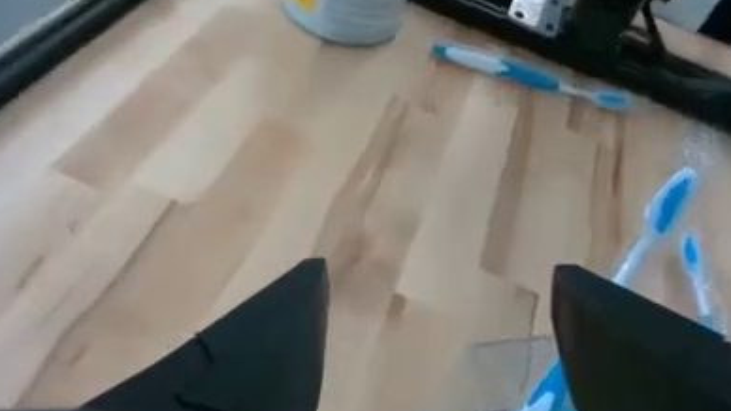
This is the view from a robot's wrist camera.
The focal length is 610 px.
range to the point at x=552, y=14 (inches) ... 23.2
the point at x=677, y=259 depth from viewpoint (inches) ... 17.5
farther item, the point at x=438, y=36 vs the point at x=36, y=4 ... point at x=36, y=4
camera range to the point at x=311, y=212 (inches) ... 15.5
